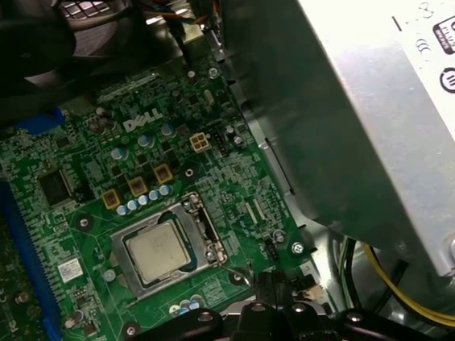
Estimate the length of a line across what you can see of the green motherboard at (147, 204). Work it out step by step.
Physical size ≈ 15.9 cm
Opposite edges: (36, 253), (261, 156)
Size in the image = √((261 − 36)² + (253 − 156)²) = 245 px
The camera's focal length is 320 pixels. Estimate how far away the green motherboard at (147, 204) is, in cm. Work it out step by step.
Depth = focal length × physical size ÷ size in the image = 320 × 15.9 ÷ 245 = 20.8 cm
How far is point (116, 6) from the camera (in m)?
0.15
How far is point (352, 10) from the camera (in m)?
0.08
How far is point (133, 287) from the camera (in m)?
0.20
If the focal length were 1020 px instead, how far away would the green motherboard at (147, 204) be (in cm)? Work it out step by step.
Depth = focal length × physical size ÷ size in the image = 1020 × 15.9 ÷ 245 = 66.2 cm
